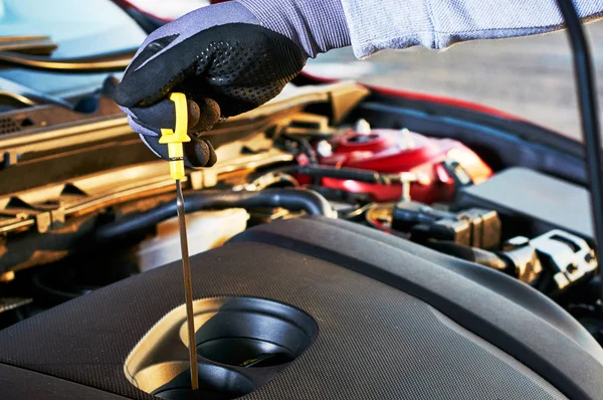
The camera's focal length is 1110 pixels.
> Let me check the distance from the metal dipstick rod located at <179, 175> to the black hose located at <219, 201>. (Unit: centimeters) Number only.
31.5
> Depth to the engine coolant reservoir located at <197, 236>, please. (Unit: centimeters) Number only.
109.9
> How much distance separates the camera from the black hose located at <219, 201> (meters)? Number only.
1.105
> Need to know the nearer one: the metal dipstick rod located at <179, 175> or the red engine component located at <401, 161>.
metal dipstick rod
